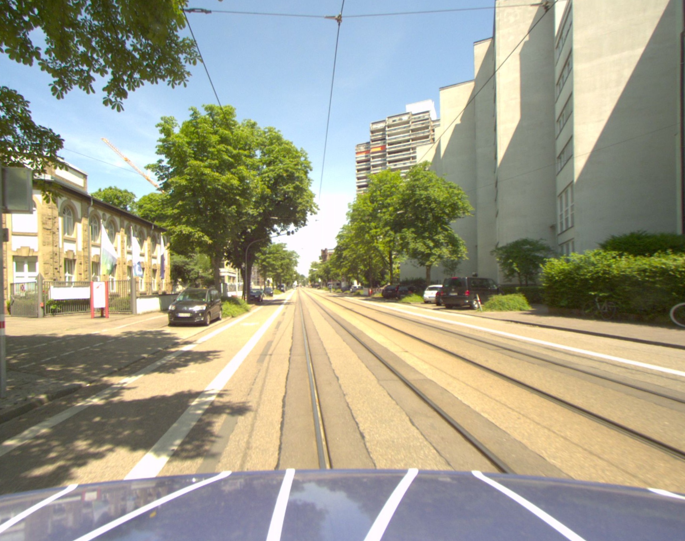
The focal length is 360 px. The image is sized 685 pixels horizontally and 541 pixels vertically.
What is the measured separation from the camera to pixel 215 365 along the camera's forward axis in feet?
24.9

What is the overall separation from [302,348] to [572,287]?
12.5 m

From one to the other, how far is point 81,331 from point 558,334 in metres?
16.7

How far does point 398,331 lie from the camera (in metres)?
12.6

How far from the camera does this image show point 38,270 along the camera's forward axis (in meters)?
18.9

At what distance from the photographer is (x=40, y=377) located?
250 inches

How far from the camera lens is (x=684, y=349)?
30.4ft

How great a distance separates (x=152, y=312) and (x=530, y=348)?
18901 mm

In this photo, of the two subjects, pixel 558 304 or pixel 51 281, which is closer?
pixel 558 304

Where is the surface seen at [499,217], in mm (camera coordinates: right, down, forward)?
(14134, -4846, 36734)

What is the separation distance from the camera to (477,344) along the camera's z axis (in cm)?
989

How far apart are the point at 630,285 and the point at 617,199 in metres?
13.5

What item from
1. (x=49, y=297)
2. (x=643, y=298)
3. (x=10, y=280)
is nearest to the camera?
(x=643, y=298)

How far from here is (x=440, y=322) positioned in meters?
15.7

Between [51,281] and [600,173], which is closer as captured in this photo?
[51,281]

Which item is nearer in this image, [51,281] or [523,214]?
[51,281]

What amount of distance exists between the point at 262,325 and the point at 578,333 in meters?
11.1

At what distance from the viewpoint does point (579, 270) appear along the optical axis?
16.3m

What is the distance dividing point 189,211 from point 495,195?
2983cm

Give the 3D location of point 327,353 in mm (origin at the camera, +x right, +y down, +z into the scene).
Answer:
(-429, 1976, 8534)

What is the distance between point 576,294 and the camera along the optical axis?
16.3 meters

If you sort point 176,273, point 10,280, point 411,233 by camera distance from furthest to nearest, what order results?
point 176,273
point 411,233
point 10,280

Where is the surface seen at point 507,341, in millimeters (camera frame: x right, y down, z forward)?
(4305, 1940, 10443)
